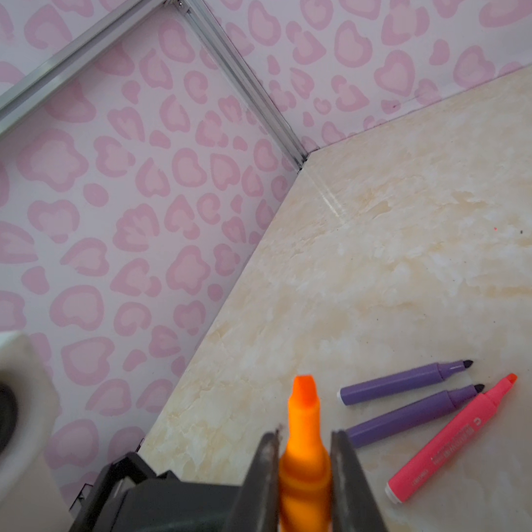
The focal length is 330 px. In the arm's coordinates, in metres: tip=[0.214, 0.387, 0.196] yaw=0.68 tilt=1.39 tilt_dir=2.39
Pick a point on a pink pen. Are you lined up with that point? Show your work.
Pink pen: at (450, 439)
Spot straight below the gripper: below the picture
Error right in the picture ~ 0.000 m
Error up in the picture ~ 0.064 m
Picture right, in the arm's axes = (cos(yaw), sin(yaw)) = (cos(0.68), sin(0.68)) = (0.778, 0.629)
Picture up, in the arm's axes = (-sin(yaw), cos(yaw)) = (-0.629, 0.778)
Move = error right * picture right + error up * picture up = 0.000 * (0.778, 0.629) + 0.064 * (-0.629, 0.778) = (-0.040, 0.050) m
Goal = tip + move = (0.214, 0.387) + (-0.040, 0.050) = (0.174, 0.437) m
Length of the move = sqrt((-0.040)**2 + 0.050**2) = 0.064 m
Lined up (within 0.02 m)? 0.064 >= 0.02, so no
